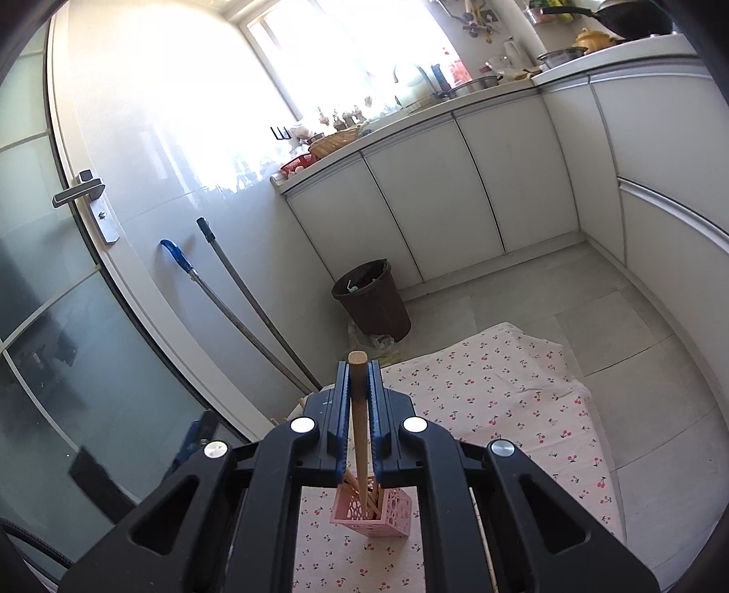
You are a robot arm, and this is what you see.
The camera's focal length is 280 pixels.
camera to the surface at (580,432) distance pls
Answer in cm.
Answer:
28.4
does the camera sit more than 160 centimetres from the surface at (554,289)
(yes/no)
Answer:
no
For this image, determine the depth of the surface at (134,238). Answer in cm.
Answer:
50.5
